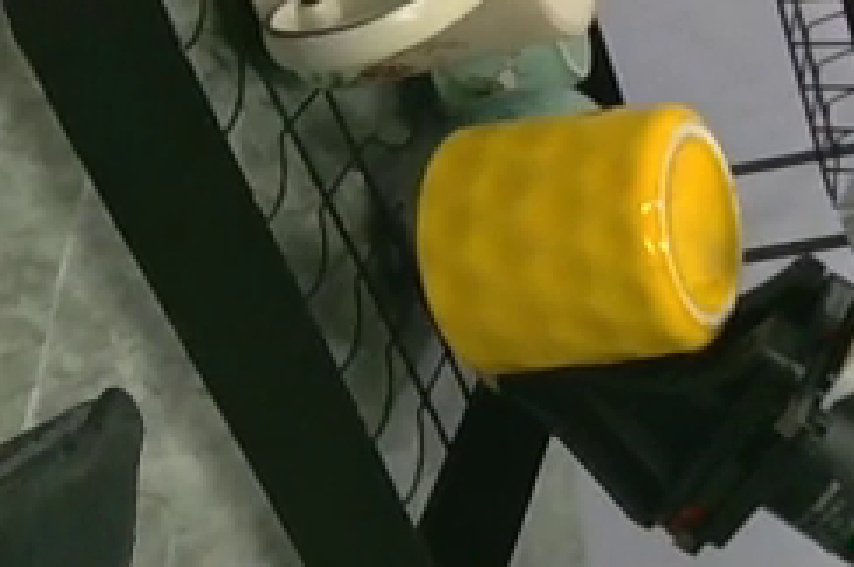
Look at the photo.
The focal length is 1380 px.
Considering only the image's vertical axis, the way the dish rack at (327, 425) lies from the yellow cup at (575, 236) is down.
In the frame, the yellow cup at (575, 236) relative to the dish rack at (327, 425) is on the right.
